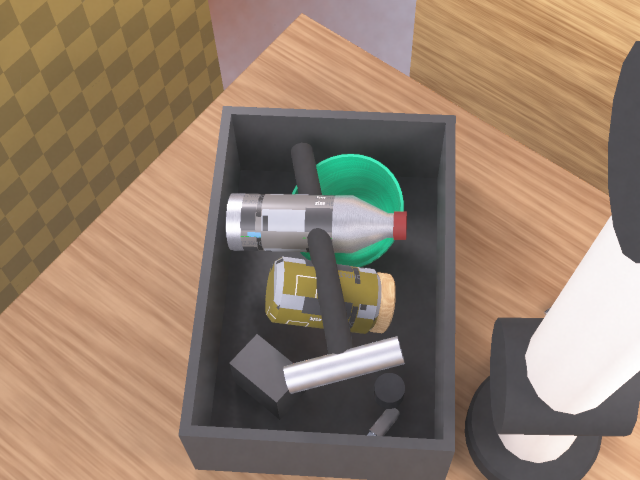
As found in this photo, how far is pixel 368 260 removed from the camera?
1067mm

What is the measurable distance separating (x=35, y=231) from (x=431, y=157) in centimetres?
63.1

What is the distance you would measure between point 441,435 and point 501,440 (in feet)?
0.297

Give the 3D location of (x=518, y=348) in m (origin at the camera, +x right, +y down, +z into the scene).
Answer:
(0.172, 0.094, 0.867)

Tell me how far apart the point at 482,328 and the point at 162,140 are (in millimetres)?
720

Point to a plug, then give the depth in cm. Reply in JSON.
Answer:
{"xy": [384, 422], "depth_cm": 105.4}

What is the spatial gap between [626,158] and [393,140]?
0.663 metres

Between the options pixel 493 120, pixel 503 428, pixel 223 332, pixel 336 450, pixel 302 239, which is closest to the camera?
pixel 503 428

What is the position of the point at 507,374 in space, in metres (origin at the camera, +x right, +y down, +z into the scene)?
(0.161, 0.115, 0.859)

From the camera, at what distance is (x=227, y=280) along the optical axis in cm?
115.2

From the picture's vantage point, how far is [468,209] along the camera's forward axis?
3.913 feet

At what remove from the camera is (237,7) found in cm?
257.2

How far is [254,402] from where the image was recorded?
1.083 m

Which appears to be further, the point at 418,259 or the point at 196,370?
the point at 418,259

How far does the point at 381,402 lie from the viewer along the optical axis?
104.7 centimetres

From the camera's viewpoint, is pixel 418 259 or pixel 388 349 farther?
pixel 418 259

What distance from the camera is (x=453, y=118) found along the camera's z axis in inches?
43.69

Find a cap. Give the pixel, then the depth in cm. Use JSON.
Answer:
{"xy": [389, 390], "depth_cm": 104.4}

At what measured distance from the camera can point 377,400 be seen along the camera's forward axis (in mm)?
1053
